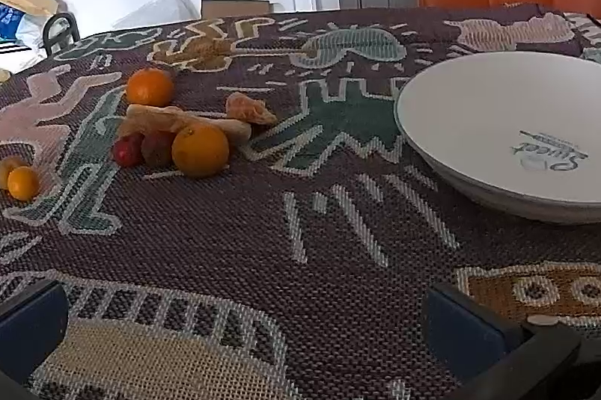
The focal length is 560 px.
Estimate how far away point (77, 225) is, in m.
0.348
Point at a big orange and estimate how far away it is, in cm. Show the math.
Pixel: (201, 146)
Edges: (171, 150), (229, 150)
Size in the image = 229 − 171 = 58 px
Actual size ≈ 3.9 cm
Distance = focal length × actual size ÷ size in the image = 560 × 3.9 ÷ 58 = 37.7 cm
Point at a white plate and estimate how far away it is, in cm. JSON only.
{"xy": [538, 135], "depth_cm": 35.3}
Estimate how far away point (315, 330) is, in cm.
24.7
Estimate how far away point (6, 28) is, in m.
1.875
